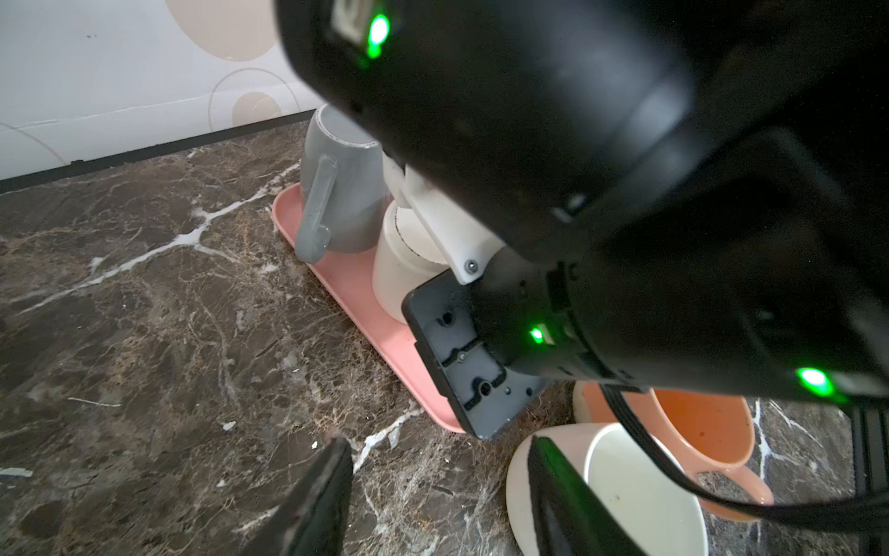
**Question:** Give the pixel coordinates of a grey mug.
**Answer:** (x=342, y=192)

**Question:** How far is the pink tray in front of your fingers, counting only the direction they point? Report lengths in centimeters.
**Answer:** 18.0

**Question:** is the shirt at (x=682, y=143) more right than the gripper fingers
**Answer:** not in this picture

